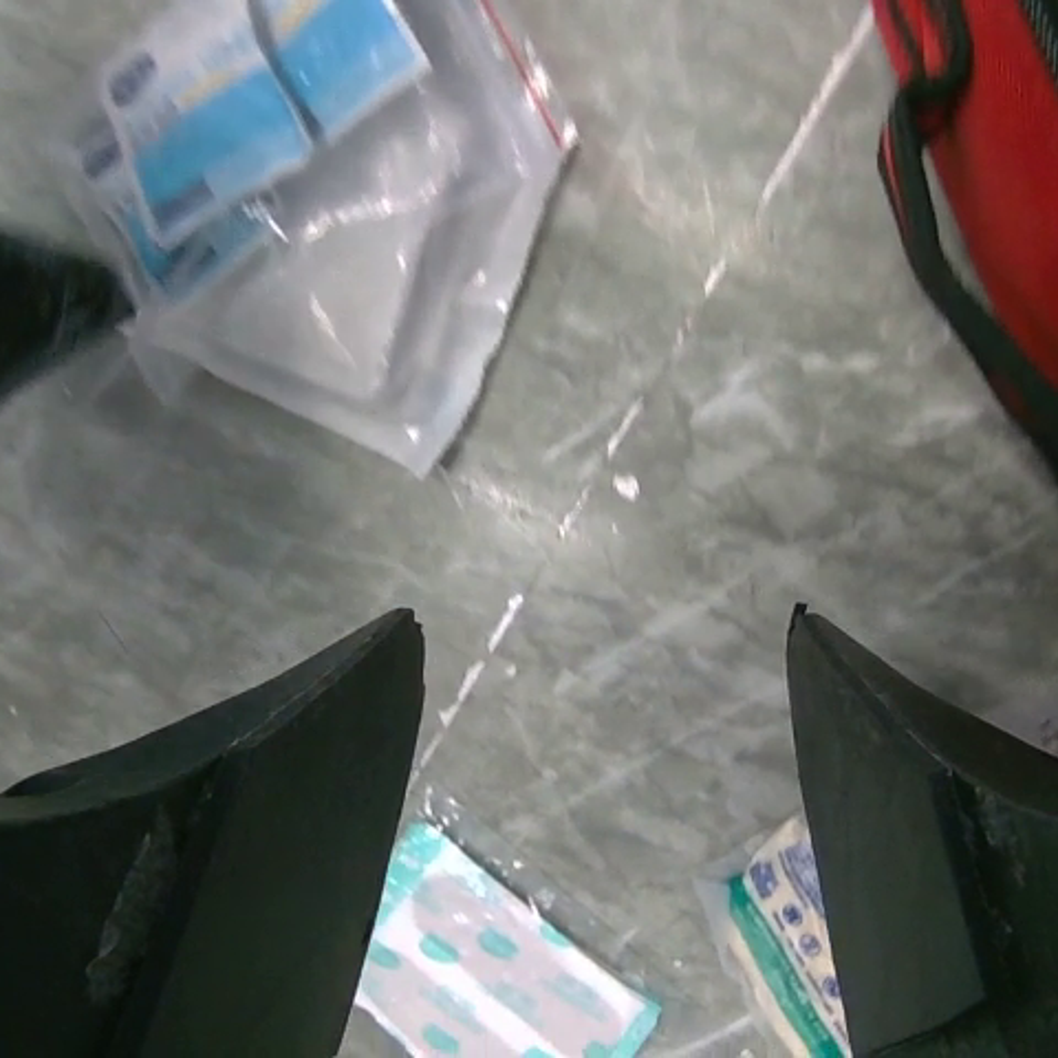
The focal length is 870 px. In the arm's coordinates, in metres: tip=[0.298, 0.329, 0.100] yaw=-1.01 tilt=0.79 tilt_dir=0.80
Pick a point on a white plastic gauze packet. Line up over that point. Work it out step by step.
White plastic gauze packet: pixel (311, 181)
Going straight down, the gripper lands at: (685, 561)
Error right in the image ≈ -0.083 m
Error up in the image ≈ 0.091 m
Image right, in the arm's axes = (cos(yaw), sin(yaw)) = (cos(-1.01), sin(-1.01)) = (0.532, -0.847)
Image up, in the arm's axes = (-sin(yaw), cos(yaw)) = (0.847, 0.532)
Move = error right · image right + error up · image up = -0.083 · (0.532, -0.847) + 0.091 · (0.847, 0.532) = (0.033, 0.119) m
Target = tip + move = (0.298, 0.329) + (0.033, 0.119) = (0.331, 0.448) m
Length of the move = √(0.033² + 0.119²) = 0.123 m
Lined up before the move (within 0.02 m)? 0.123 ≥ 0.02, so no
